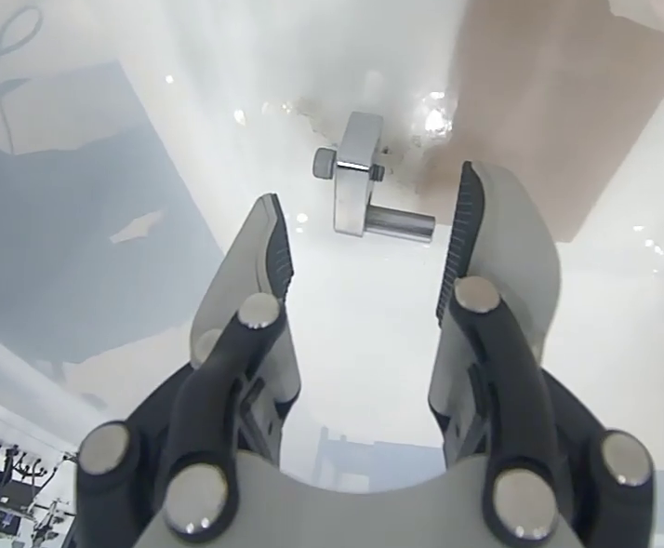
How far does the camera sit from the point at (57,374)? 0.108 metres
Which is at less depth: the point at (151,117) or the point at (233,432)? the point at (233,432)
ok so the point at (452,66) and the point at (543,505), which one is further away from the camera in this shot the point at (452,66)
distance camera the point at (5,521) 5.098 metres
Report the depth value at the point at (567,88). 0.118 metres
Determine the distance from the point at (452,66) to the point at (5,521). 6.689 metres
